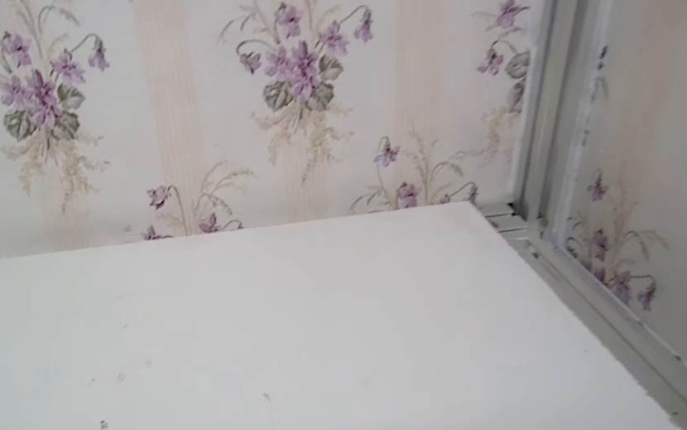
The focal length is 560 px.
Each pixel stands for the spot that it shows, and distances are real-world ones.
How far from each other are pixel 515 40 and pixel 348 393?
1.161 feet

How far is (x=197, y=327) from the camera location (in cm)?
35.9

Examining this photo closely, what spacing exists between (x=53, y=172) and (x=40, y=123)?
0.129 ft

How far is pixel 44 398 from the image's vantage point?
0.298 metres

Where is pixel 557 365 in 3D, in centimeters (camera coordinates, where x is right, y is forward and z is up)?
(12.0, 32.6, -8.2)

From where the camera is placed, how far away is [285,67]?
1.632 ft

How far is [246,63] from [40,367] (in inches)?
11.21

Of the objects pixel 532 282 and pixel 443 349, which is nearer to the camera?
pixel 443 349

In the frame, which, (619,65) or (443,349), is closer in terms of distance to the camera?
(443,349)

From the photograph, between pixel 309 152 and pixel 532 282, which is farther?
pixel 309 152

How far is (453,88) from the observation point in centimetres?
53.8

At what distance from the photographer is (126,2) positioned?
451 mm

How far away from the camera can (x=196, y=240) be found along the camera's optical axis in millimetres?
467

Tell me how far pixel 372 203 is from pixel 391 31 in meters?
0.142

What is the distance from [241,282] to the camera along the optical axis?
16.10 inches

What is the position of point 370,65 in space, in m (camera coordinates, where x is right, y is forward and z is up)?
(0.020, 0.514, 0.116)

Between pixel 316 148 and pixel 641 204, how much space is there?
0.866 ft

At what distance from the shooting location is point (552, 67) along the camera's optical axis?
1.726ft

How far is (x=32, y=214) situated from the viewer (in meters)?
0.480

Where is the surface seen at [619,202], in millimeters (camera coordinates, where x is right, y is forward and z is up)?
(219, 488, 4)

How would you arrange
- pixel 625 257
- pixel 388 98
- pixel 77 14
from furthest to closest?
pixel 388 98 > pixel 625 257 > pixel 77 14

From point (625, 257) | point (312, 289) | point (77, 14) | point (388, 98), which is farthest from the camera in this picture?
point (388, 98)

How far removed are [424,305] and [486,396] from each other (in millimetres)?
88
